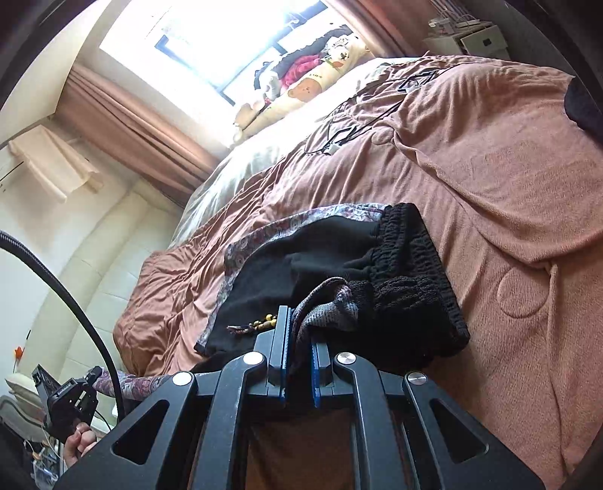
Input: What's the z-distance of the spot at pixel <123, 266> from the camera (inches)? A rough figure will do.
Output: Maybe 42 inches.
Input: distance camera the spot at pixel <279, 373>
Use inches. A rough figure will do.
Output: The camera is 3 inches from the spot at pixel <279, 373>.
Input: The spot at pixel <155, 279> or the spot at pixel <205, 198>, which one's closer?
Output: That's the spot at pixel <155, 279>.
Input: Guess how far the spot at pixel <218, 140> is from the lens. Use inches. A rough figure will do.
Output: 48 inches from the camera.
